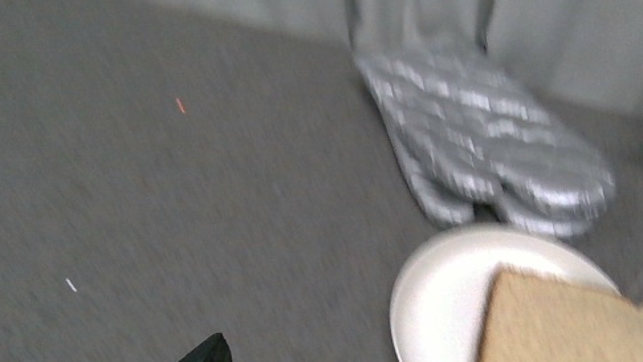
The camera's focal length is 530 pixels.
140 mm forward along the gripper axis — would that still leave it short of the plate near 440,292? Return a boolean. true
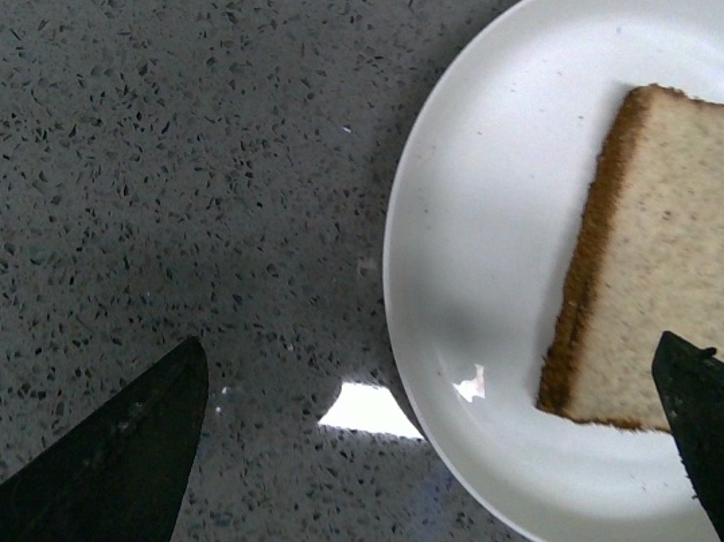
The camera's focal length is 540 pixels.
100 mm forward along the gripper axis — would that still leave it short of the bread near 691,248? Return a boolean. false
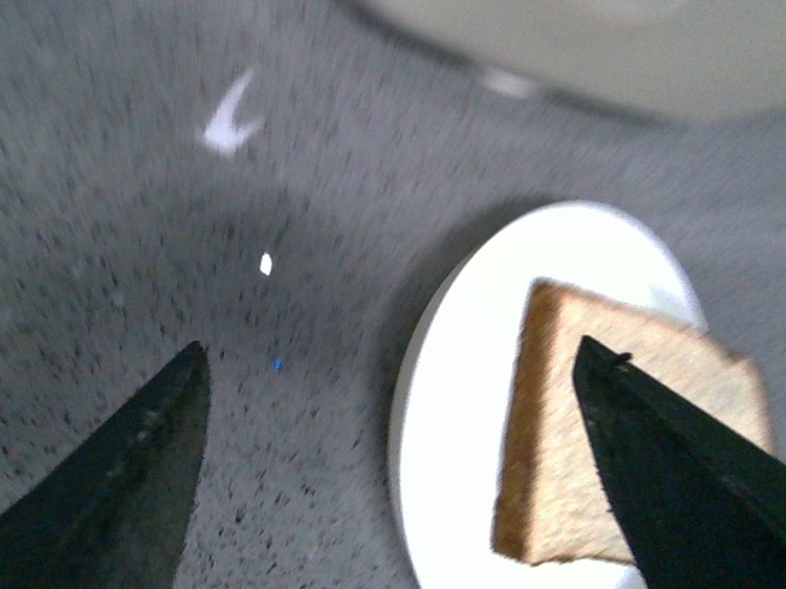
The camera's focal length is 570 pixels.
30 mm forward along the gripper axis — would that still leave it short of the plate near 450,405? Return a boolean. true
